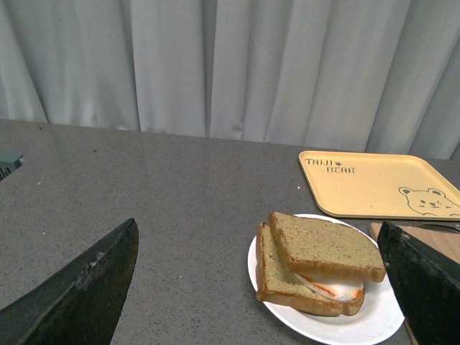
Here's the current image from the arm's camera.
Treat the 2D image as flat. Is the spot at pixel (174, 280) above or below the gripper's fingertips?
The spot at pixel (174, 280) appears below the gripper's fingertips in the 2D image.
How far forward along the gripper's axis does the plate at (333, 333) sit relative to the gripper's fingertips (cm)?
Ignoring sideways offset, the plate at (333, 333) is ahead of the fingertips along the tool axis by 10.3cm.
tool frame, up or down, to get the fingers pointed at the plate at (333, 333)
In the gripper's own frame, the vertical direction toward the plate at (333, 333) is down.
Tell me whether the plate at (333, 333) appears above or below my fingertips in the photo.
In the photo, the plate at (333, 333) is below the fingertips.
